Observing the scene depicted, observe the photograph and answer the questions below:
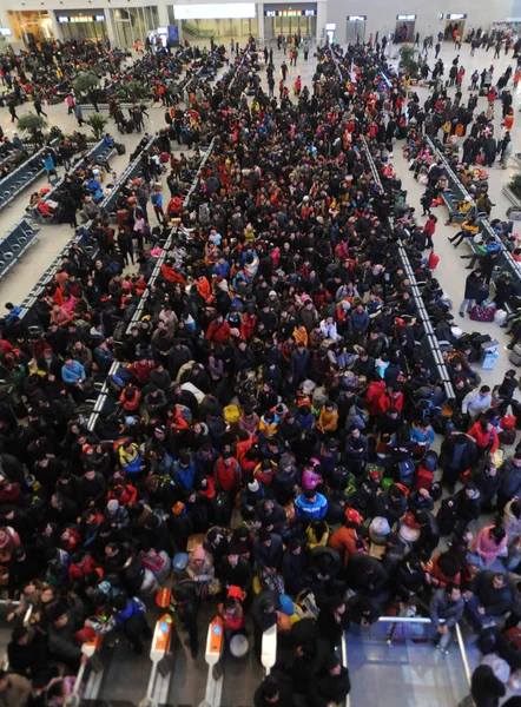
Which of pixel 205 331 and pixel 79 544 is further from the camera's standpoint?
pixel 205 331

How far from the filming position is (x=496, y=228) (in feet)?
44.0

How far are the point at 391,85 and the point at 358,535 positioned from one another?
90.9 feet

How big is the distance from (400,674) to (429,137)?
21.2 metres

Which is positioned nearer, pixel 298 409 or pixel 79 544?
pixel 79 544

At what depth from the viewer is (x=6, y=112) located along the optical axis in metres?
28.4

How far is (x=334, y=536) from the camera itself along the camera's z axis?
5.49m

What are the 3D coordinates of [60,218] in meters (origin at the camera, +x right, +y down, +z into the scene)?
(-6.50, -4.39, 15.88)

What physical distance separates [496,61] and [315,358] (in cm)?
3699

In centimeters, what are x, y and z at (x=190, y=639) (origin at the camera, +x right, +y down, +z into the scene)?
(-73, 299, 510)

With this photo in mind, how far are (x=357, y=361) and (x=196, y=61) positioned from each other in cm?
3503

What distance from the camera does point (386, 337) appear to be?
334 inches

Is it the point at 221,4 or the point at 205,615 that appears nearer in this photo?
the point at 205,615

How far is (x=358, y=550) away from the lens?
5.39 meters

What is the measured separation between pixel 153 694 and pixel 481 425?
5.10 m

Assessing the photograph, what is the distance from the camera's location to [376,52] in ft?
117

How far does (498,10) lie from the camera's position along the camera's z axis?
41031 mm

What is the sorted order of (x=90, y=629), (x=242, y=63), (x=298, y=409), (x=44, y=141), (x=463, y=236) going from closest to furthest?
1. (x=90, y=629)
2. (x=298, y=409)
3. (x=463, y=236)
4. (x=44, y=141)
5. (x=242, y=63)

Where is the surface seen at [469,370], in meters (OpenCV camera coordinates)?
(3.64, 0.30, 8.50)

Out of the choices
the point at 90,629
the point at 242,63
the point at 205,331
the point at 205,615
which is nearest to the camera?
the point at 90,629

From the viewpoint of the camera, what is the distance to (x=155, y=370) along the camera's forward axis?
25.3 ft

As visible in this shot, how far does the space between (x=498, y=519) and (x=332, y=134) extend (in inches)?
672

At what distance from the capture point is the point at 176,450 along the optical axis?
23.0ft
